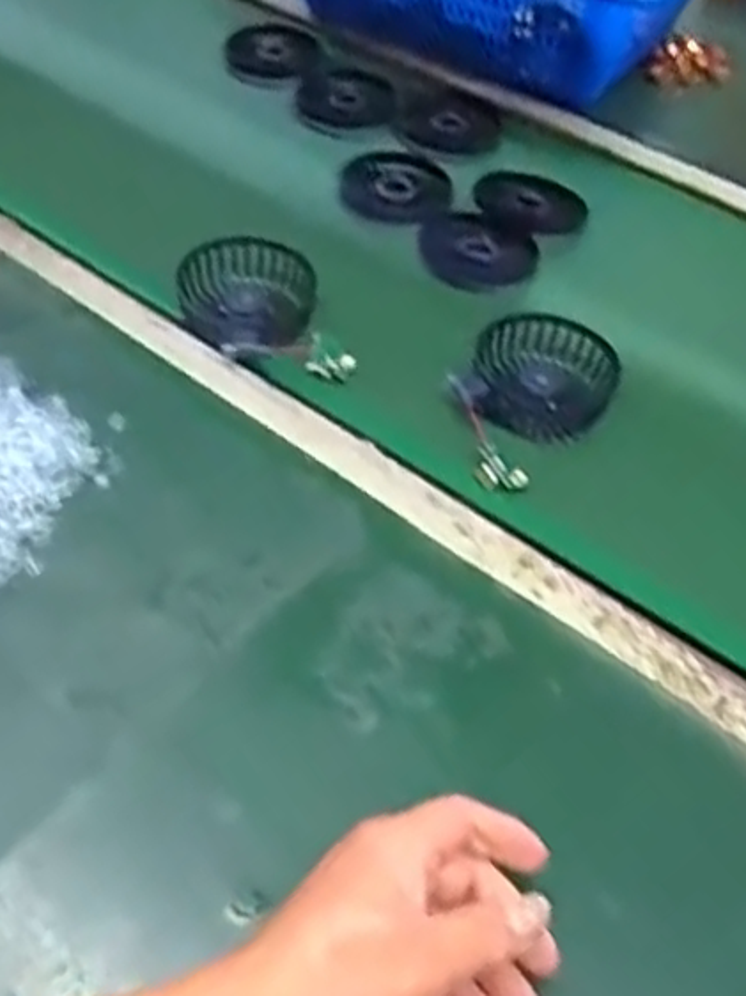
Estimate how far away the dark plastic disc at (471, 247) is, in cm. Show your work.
Edges: (421, 227), (532, 274)
Physical span ≈ 8.9 cm
Apparent span = √((532 - 421)² + (274 - 227)²) = 121 px
Focal length ≈ 1030 px
Depth = focal length × physical span / apparent span = 1030 × 8.9 / 121 = 75.8 cm
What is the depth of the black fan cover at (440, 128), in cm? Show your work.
Edges: (396, 121), (499, 138)
Physical span ≈ 8.8 cm
Apparent span = √((499 - 396)² + (138 - 121)²) = 104 px
Depth = focal length × physical span / apparent span = 1030 × 8.8 / 104 = 87.2 cm
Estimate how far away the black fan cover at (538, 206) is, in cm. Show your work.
Edges: (474, 185), (585, 222)
Physical span ≈ 8.9 cm
Apparent span = √((585 - 474)² + (222 - 185)²) = 117 px
Depth = focal length × physical span / apparent span = 1030 × 8.9 / 117 = 78.4 cm
